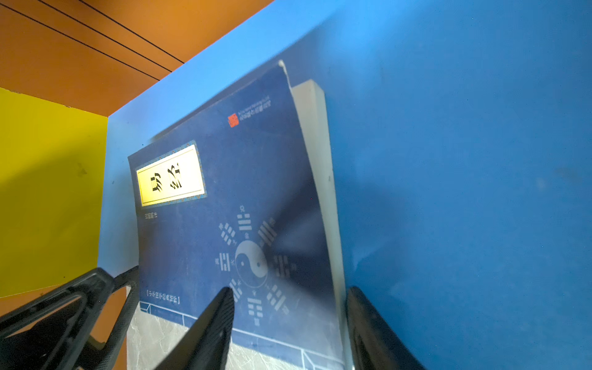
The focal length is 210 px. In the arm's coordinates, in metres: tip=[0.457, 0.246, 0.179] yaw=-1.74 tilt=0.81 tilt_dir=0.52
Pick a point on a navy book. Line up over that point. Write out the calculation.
Navy book: at (240, 192)
Going straight down, the gripper lands at: (286, 297)
Error right in the image ≈ -0.026 m
Error up in the image ≈ 0.045 m
Image right, in the arm's axes = (cos(yaw), sin(yaw)) = (cos(-1.74), sin(-1.74)) = (-0.168, -0.986)
Image up, in the arm's axes = (-sin(yaw), cos(yaw)) = (0.986, -0.168)
Move = error right × image right + error up × image up = -0.026 × (-0.168, -0.986) + 0.045 × (0.986, -0.168) = (0.049, 0.018) m
Goal = tip + move = (0.457, 0.246) + (0.049, 0.018) = (0.506, 0.264) m
Length of the move = √(0.049² + 0.018²) = 0.052 m
Lined up already (within 0.02 m)? 0.052 ≥ 0.02, so no
